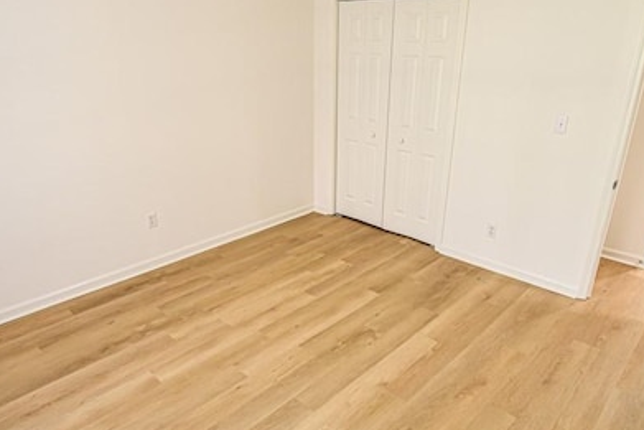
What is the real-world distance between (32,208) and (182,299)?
1.13 metres

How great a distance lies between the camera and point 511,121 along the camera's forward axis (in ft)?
11.4

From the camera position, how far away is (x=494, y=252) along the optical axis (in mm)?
3807

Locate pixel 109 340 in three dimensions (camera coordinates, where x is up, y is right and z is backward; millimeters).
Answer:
(-779, -1320, -2919)

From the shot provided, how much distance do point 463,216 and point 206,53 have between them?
2454mm

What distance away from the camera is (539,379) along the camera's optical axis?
2.59 meters

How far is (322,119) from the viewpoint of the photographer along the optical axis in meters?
4.79

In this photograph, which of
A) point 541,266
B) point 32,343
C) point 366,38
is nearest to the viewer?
point 32,343

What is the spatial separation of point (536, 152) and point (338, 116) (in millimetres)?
1978

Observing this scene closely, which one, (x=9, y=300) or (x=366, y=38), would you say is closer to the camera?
(x=9, y=300)

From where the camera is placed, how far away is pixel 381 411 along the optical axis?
2362mm

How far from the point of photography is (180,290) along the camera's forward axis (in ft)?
11.5

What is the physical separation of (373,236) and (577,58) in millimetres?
2210

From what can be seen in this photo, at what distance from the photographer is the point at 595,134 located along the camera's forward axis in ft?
10.2

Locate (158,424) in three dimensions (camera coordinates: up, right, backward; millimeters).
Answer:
(-1020, -794, -2280)

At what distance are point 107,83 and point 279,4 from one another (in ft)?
5.64

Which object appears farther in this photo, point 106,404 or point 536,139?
point 536,139

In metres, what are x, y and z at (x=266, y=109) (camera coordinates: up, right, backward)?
(0.96, -0.51, -4.33)

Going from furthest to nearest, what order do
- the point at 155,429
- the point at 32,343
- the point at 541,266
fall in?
the point at 541,266, the point at 32,343, the point at 155,429

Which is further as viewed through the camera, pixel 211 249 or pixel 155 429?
pixel 211 249

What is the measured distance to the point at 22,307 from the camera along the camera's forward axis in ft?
10.4

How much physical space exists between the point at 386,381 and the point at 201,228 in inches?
88.0

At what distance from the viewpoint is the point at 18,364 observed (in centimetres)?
269
